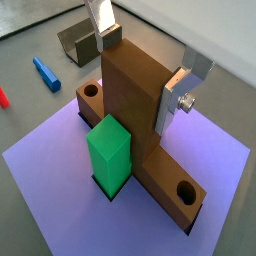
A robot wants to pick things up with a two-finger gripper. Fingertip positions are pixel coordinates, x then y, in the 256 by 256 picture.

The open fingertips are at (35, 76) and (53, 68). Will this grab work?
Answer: Yes

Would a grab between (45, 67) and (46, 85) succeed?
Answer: No

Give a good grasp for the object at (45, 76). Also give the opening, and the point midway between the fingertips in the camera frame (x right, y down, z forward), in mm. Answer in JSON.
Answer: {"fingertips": [[37, 80], [54, 70]], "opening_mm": 41, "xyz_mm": [-179, -91, 353]}

